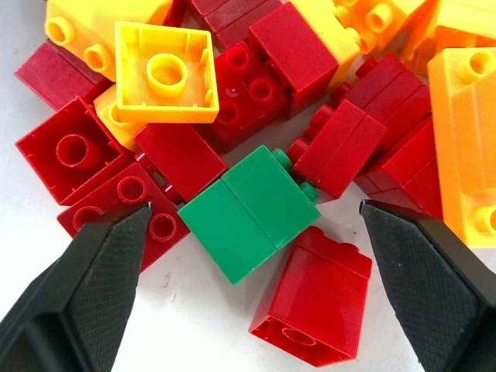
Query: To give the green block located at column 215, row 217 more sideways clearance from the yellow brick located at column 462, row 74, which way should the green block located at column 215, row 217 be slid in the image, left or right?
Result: Left
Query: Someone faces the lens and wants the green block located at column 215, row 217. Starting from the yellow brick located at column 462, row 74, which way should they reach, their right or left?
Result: Right
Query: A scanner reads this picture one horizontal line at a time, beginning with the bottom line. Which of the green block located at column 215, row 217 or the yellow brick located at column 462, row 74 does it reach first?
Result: The green block
